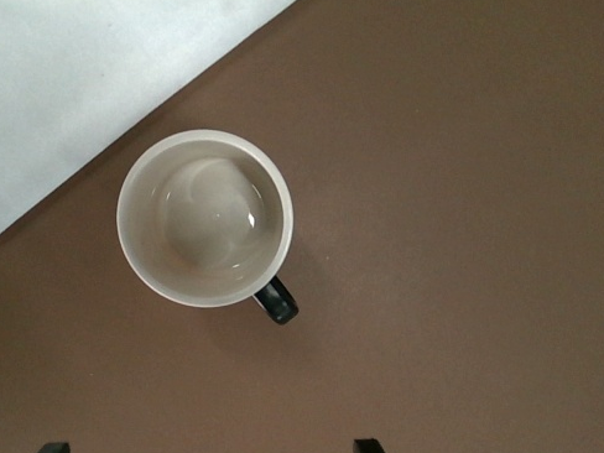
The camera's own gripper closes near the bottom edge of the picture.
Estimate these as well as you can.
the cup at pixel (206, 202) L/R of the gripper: left
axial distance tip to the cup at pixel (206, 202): 18.6 cm
